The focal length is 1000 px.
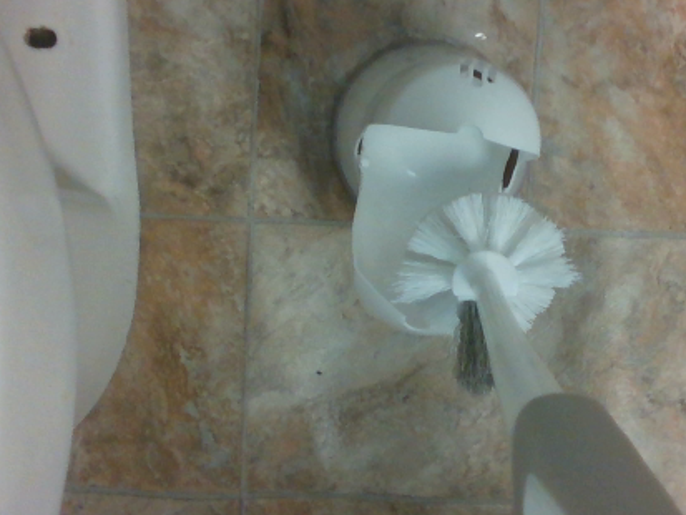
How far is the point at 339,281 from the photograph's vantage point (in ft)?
2.28

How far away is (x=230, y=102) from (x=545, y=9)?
0.22m

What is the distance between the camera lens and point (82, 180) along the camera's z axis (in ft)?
2.20

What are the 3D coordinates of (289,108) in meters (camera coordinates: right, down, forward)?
(-0.036, -0.101, 0.680)

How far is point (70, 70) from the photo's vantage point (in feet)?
2.17

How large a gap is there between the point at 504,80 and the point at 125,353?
33.3 cm

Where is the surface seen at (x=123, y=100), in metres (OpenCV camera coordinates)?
(-0.147, -0.105, 0.675)

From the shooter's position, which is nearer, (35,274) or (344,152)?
(35,274)

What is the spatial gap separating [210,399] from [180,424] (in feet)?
0.09

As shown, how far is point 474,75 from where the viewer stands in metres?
0.52

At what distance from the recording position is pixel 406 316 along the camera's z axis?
1.751 feet

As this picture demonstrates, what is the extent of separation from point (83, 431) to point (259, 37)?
296 millimetres

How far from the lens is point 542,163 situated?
683mm

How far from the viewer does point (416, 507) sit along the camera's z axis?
0.71 metres

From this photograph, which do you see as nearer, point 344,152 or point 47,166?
point 47,166

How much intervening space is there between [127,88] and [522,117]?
0.29 m

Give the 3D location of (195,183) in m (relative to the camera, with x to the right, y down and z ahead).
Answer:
(-0.100, -0.050, 0.686)

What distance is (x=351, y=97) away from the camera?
26.01 inches

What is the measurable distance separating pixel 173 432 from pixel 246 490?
6.5cm

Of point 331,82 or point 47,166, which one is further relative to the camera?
point 331,82

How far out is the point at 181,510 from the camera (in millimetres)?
711
